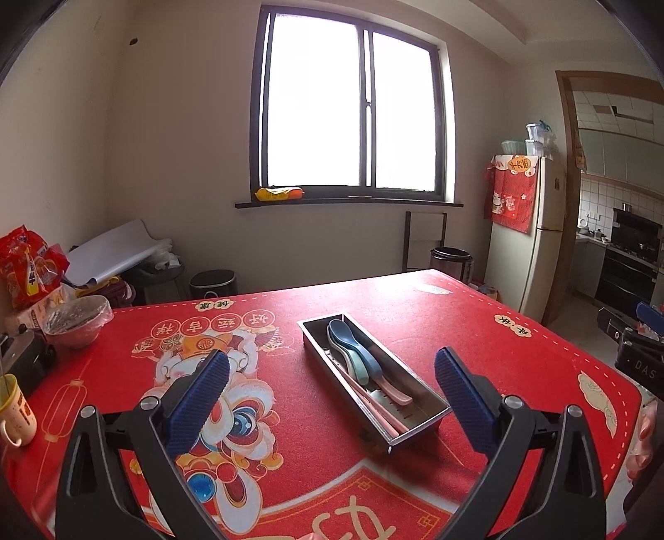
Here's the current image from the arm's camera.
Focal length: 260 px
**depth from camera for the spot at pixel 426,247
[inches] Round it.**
Roughly 67 inches.

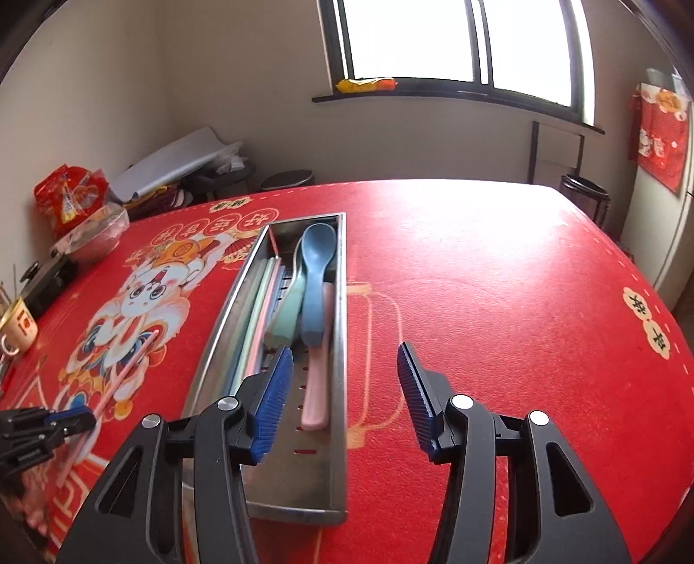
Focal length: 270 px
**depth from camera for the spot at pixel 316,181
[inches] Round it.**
Roughly 47 inches.

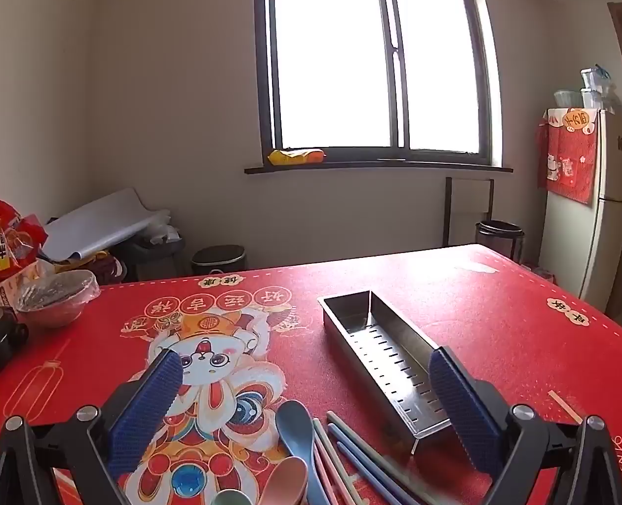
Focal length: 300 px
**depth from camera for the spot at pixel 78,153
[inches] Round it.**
Roughly 40 inches.

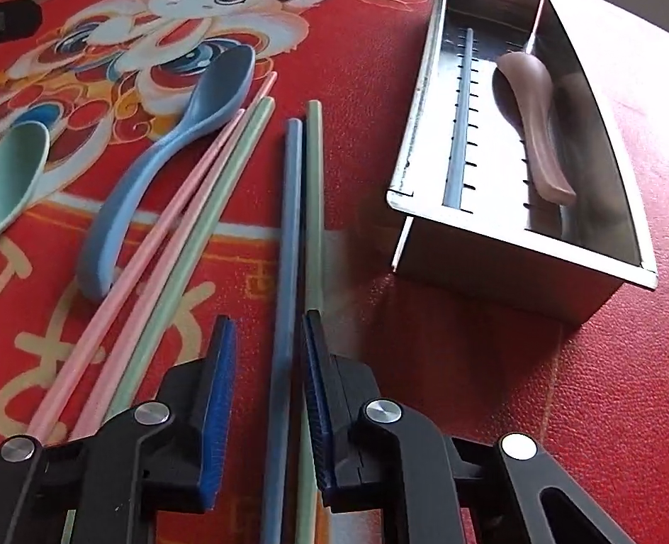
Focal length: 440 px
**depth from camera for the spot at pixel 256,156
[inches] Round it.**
Roughly 7 inches.

